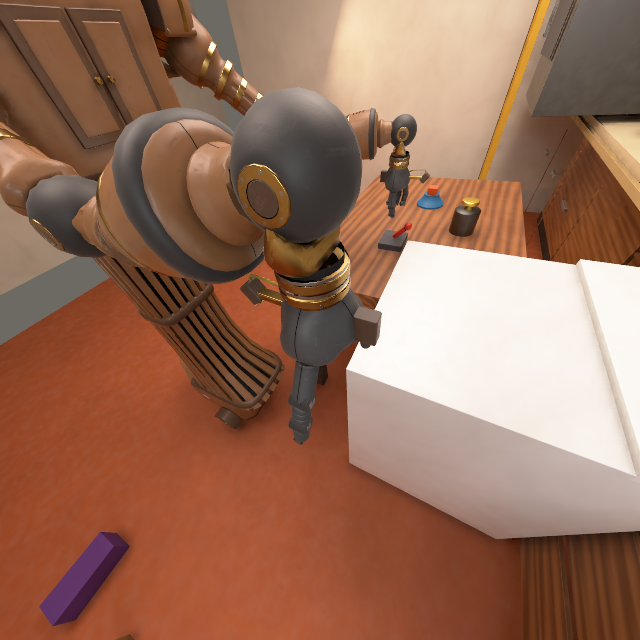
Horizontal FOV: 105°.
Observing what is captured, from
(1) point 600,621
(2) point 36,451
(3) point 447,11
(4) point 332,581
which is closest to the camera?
(1) point 600,621

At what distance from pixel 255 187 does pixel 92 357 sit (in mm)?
2404

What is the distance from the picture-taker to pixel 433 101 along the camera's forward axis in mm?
2393

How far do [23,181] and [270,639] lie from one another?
1.399 m

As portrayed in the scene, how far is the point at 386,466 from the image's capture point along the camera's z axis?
95.0 centimetres

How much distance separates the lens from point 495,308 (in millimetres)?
642

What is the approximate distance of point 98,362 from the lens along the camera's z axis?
5.843ft

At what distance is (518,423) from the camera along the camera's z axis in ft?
1.474

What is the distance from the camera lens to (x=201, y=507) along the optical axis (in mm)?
1124

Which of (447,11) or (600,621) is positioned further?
(447,11)

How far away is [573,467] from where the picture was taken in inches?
17.20

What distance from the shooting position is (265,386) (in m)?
1.205

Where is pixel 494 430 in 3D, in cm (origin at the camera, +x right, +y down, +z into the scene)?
(33.4, 21.2, 46.7)

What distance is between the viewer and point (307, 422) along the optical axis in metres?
0.254

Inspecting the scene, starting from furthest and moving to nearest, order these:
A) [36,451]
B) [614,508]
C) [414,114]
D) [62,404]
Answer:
[414,114] → [62,404] → [36,451] → [614,508]

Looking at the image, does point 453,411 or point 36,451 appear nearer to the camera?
point 453,411

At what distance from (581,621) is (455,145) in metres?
3.303

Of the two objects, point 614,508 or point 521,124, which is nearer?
point 614,508

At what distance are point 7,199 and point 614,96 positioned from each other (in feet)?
8.080

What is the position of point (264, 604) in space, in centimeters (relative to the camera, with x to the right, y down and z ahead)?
(-20.5, 105.3, 90.2)

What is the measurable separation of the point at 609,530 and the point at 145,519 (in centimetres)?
160.6

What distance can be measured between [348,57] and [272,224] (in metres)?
3.484

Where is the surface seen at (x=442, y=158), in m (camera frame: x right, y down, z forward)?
(1.339, -1.766, 2.666)
